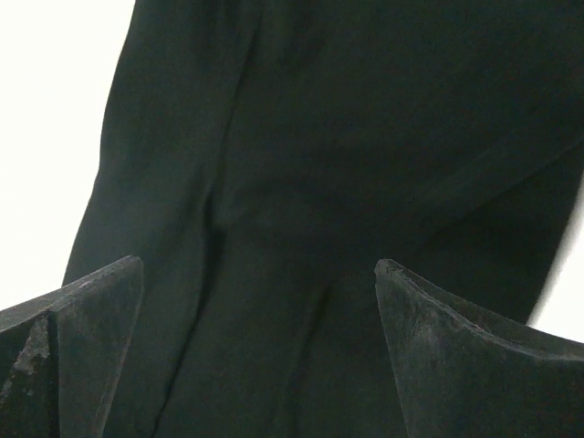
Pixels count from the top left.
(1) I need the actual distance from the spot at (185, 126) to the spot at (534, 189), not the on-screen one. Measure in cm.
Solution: 19 cm
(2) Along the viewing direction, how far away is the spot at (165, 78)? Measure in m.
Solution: 0.23 m
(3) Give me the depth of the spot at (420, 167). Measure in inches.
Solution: 8 in
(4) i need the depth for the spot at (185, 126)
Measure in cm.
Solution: 23 cm
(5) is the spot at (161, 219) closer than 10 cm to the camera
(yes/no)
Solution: no
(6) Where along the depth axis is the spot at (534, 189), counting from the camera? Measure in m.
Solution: 0.20 m
